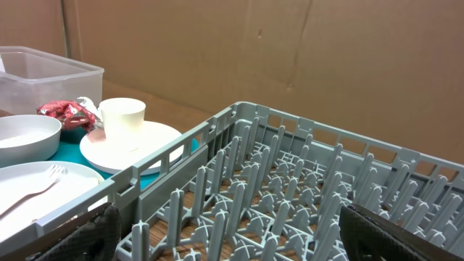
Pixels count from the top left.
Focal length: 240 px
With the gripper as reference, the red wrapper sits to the left.
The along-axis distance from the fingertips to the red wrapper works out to 314 millimeters.
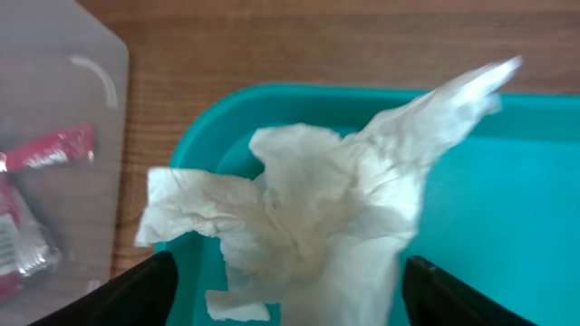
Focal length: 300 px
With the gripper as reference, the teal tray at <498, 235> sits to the right.
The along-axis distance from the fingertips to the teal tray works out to 24 millimeters.
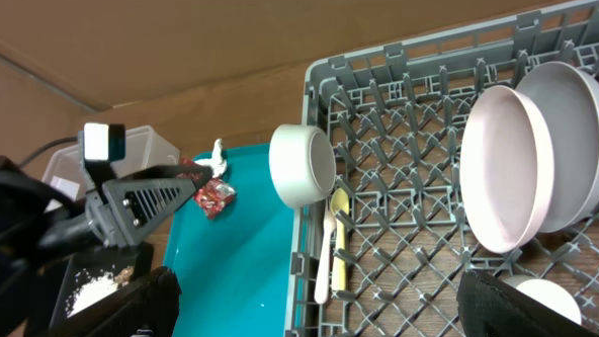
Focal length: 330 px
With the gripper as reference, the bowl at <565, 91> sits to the right.
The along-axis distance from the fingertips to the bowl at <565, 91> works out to 268 millimeters.
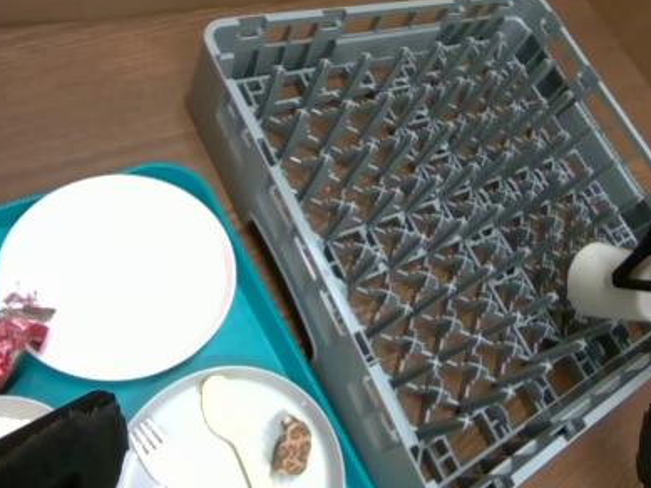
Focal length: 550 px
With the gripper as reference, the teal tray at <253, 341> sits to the left.
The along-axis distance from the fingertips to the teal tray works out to 331 millimeters.
